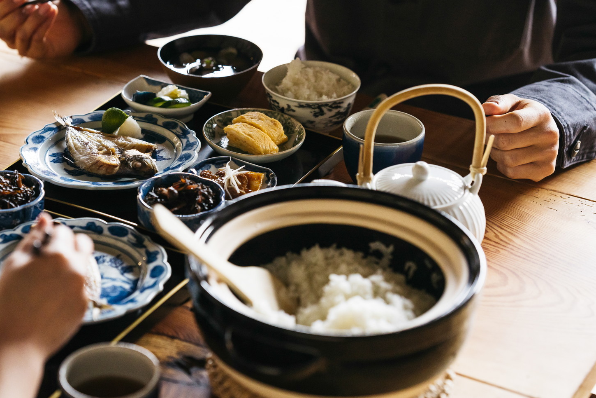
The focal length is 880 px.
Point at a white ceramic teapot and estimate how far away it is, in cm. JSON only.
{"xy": [432, 175], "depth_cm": 85.7}
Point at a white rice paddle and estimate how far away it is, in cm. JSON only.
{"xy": [225, 271], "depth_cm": 71.3}
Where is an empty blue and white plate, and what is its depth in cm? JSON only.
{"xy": [112, 256], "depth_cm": 88.3}
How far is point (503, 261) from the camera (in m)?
0.903
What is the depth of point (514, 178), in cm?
104.1
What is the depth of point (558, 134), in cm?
103.2
